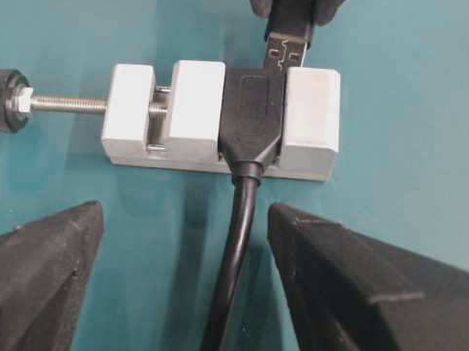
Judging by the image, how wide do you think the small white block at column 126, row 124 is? around 1.2 centimeters
